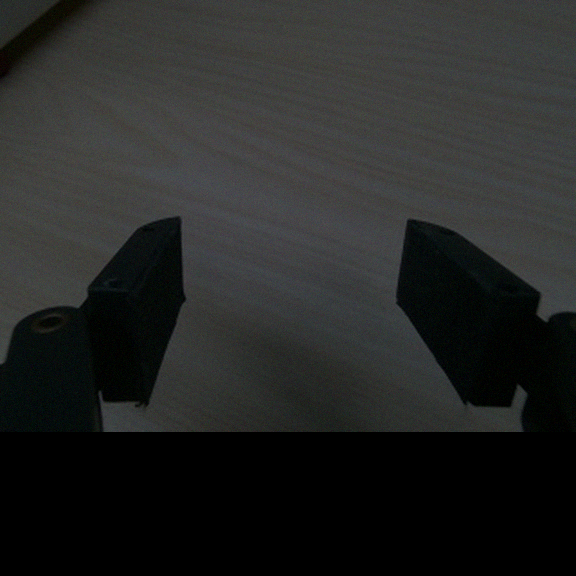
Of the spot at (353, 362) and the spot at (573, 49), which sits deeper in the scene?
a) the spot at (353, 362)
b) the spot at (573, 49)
b
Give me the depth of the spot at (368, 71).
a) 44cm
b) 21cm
b
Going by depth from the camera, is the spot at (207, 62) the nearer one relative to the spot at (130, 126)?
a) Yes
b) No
b
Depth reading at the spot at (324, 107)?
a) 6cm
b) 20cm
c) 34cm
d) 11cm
b
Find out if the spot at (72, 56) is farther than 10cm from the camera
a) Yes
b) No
a
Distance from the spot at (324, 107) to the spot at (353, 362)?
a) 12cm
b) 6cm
a
